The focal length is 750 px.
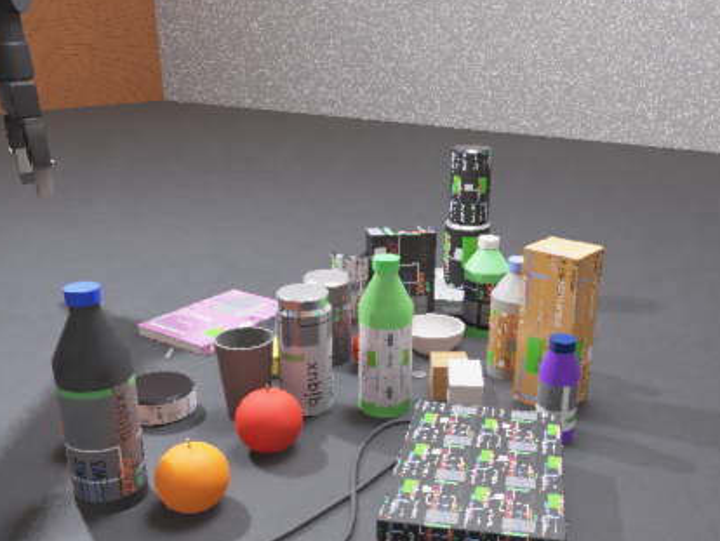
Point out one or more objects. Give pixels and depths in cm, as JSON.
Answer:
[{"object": "can", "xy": [470, 185], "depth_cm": 120.0}, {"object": "bottle", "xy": [385, 341], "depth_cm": 86.6}, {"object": "box", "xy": [555, 308], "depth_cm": 86.5}]

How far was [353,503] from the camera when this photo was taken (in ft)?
2.356

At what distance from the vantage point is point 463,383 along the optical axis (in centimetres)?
84.3

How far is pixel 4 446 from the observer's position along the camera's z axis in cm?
84.9

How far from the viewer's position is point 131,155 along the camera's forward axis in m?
2.726

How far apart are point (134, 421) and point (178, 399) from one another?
162 millimetres

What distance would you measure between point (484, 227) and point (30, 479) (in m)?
0.753

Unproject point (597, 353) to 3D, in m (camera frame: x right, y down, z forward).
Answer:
(0.348, 0.122, 1.069)

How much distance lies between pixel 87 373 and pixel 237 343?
251mm

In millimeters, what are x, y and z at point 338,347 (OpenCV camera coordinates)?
(-29, 105, 1028)

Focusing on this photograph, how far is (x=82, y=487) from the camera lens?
0.717 m

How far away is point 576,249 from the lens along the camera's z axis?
0.867 metres

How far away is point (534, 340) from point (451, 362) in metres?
0.105

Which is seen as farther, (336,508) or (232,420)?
(232,420)

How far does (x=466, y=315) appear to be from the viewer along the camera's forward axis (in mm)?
1132

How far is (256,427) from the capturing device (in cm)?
79.1
